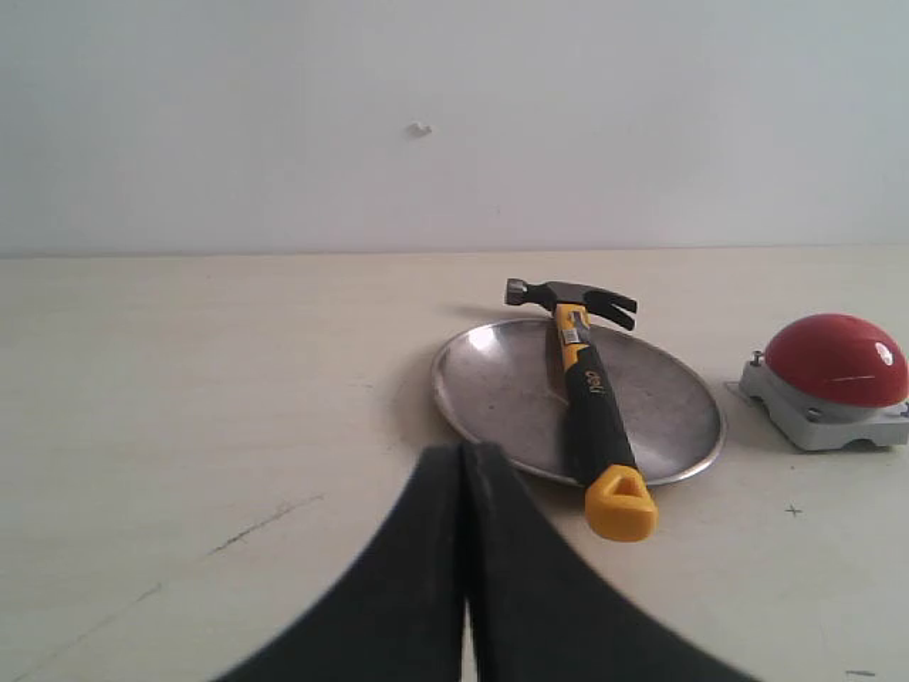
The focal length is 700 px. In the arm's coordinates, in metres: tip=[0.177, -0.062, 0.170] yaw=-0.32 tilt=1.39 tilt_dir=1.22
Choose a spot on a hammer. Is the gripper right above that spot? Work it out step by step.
Hammer: at (590, 397)
Where the gripper would land: below the image
Error right in the image ≈ 0.107 m
Error up in the image ≈ 0.253 m
Image right, in the arm's axes = (cos(yaw), sin(yaw)) = (cos(-0.32), sin(-0.32)) = (0.949, -0.315)
Image up, in the arm's axes = (-sin(yaw), cos(yaw)) = (0.315, 0.949)
Move = error right · image right + error up · image up = 0.107 · (0.949, -0.315) + 0.253 · (0.315, 0.949) = (0.181, 0.206) m
Goal = tip + move = (0.177, -0.062) + (0.181, 0.206) = (0.358, 0.144) m
Distance to move = √(0.181² + 0.206²) = 0.274 m
Lined up (within 0.02 m)? 0.274 ≥ 0.02, so no
